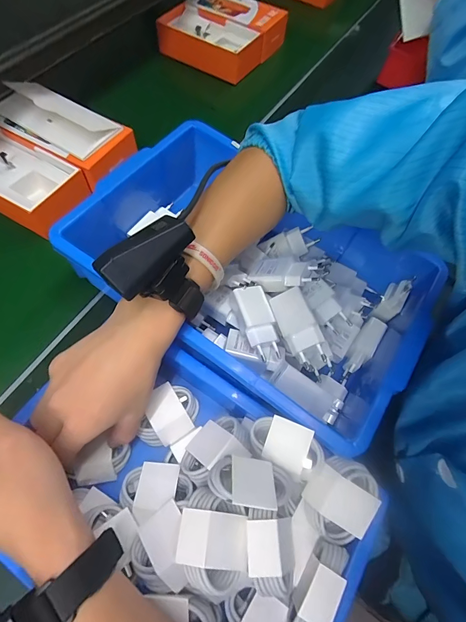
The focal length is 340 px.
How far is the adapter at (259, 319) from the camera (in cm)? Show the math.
Edge pixels: (244, 286), (266, 363)
Real size: about 8.4 cm
Size in the image = sqrt((266 - 244)^2 + (363 - 286)^2) = 80 px
Distance = focal length * real size / size in the image = 340 * 8.4 / 80 = 35.7 cm
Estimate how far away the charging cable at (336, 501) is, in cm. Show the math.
Edge pixels: (308, 477), (372, 521)
Real size: about 6.5 cm
Size in the image = sqrt((372 - 308)^2 + (521 - 477)^2) = 78 px
Distance = focal length * real size / size in the image = 340 * 6.5 / 78 = 28.3 cm
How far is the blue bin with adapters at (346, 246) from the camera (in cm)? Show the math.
Edge pixels: (88, 198), (408, 383)
Real size: about 42.5 cm
Size in the image = sqrt((408 - 88)^2 + (383 - 198)^2) = 370 px
Distance = focal length * real size / size in the image = 340 * 42.5 / 370 = 39.1 cm
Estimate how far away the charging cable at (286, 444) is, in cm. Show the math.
Edge pixels: (254, 421), (322, 463)
Real size: about 6.7 cm
Size in the image = sqrt((322 - 254)^2 + (463 - 421)^2) = 80 px
Distance = focal length * real size / size in the image = 340 * 6.7 / 80 = 28.5 cm
